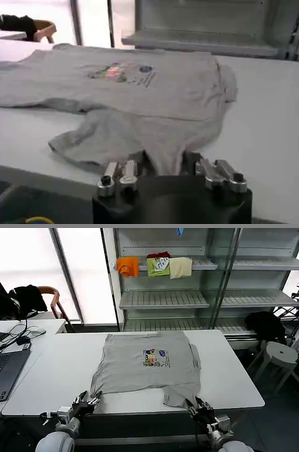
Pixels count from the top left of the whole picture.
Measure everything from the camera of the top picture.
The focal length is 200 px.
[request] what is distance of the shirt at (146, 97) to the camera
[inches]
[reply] Maybe 14.4 in.
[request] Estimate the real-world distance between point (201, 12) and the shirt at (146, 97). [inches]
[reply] Somewhere around 50.7 in.
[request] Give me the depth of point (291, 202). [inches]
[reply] The depth is 6.7 in.
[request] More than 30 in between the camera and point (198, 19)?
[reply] yes
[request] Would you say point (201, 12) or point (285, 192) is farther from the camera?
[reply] That would be point (201, 12).
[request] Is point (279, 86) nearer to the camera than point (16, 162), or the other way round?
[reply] That would be point (16, 162).
